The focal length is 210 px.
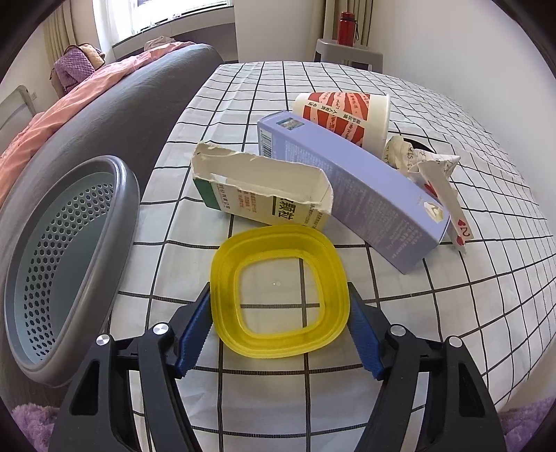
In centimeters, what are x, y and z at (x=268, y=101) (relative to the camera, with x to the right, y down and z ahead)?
(-1.5, -18.6, 25.1)

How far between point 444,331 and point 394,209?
93mm

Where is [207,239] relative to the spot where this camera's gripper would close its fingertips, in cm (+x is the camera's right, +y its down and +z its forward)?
(-4.8, -3.3, 0.7)

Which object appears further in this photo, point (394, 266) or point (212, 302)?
point (394, 266)

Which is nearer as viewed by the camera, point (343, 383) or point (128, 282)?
point (343, 383)

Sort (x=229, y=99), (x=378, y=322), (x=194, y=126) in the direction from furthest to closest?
(x=229, y=99) > (x=194, y=126) > (x=378, y=322)

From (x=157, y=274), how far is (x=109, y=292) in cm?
3.9

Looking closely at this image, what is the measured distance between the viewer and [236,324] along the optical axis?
0.11 metres

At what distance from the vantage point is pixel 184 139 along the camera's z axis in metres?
0.19

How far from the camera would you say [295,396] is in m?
0.09

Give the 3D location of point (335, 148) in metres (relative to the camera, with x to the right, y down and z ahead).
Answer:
(0.036, -0.057, 0.126)

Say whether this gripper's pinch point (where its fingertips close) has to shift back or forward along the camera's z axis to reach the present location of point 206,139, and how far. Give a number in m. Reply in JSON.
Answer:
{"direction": "forward", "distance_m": 0.064}

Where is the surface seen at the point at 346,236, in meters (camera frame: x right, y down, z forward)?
(0.046, 0.000, 0.141)

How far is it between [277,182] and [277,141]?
0.05 m

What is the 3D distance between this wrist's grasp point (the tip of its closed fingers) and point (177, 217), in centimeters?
9.0

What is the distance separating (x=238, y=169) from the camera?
11.2 centimetres

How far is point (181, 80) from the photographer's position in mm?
539

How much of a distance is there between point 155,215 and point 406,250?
177 mm

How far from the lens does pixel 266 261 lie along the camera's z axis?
13.1 centimetres

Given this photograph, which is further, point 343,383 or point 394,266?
point 394,266

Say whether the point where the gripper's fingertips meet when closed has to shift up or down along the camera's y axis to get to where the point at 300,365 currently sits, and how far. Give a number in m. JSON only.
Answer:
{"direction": "down", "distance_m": 0.033}

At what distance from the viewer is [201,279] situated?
4.85 inches

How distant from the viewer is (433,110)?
29.6 cm

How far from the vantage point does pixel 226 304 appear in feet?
0.36

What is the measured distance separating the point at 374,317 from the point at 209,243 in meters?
0.11

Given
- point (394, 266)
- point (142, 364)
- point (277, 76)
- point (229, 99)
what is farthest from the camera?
point (277, 76)

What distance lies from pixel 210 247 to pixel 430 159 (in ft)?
0.56
